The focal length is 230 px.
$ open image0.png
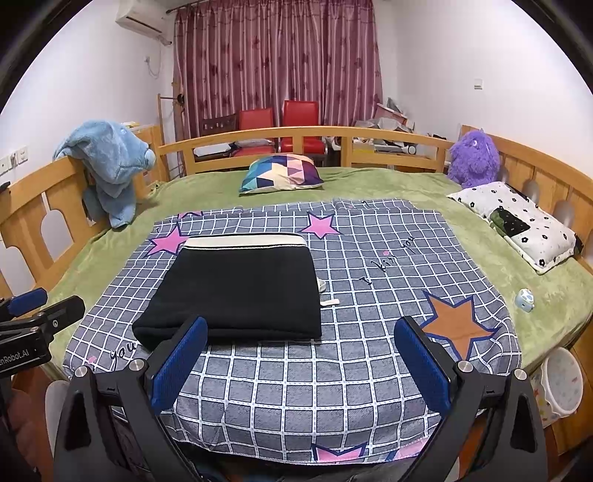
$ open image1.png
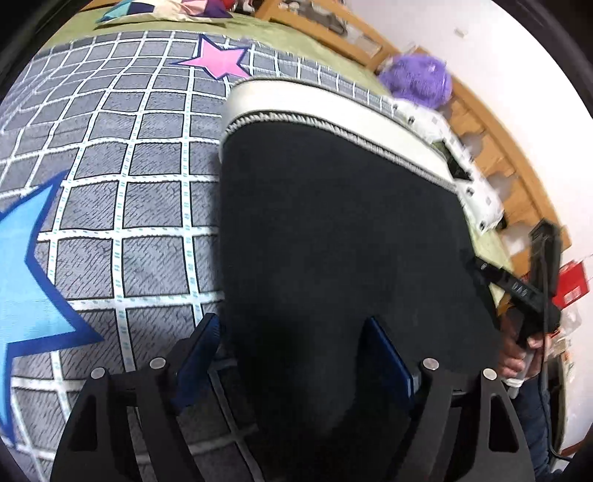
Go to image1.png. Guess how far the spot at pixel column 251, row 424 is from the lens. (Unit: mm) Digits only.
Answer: 90
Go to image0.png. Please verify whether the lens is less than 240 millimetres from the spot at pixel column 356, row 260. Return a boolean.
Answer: false
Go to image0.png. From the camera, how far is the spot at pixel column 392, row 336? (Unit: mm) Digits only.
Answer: 346
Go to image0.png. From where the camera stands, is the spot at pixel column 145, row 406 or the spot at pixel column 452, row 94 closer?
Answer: spot at pixel column 145, row 406
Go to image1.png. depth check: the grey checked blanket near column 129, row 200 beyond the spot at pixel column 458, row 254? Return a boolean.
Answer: false
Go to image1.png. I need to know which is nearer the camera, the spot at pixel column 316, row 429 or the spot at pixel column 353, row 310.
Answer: spot at pixel column 316, row 429
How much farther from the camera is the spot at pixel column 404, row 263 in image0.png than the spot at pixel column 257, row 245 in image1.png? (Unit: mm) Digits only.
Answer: 416
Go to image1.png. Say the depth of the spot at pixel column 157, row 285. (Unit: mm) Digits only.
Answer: 98
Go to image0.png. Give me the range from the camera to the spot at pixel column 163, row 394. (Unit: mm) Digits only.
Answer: 61
